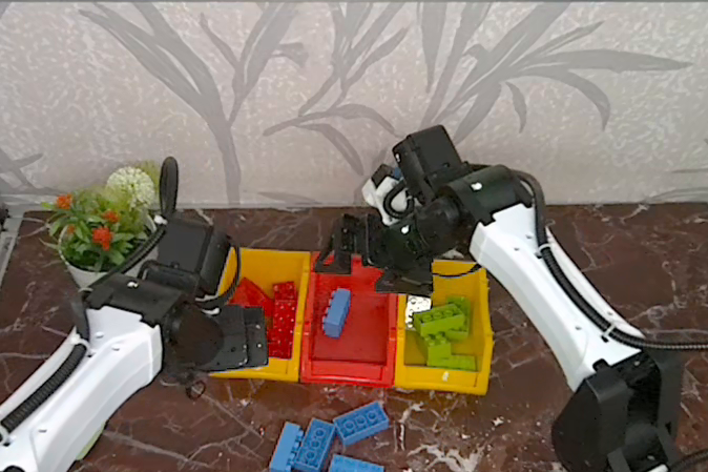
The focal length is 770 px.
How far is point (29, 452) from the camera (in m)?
0.48
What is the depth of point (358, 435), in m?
0.96
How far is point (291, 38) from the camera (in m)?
1.04
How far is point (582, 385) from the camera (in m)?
0.64
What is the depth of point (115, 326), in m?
0.60
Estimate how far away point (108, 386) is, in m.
0.56
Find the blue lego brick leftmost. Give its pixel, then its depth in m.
(290, 433), 0.951 m
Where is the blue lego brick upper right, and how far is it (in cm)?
(358, 426), 96.6 cm
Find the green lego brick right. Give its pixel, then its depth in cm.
(440, 355), 102.8 cm
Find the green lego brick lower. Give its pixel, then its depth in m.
(443, 325), 1.043 m
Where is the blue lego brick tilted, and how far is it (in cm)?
(309, 454), 94.4 cm
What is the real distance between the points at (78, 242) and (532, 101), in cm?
66.6
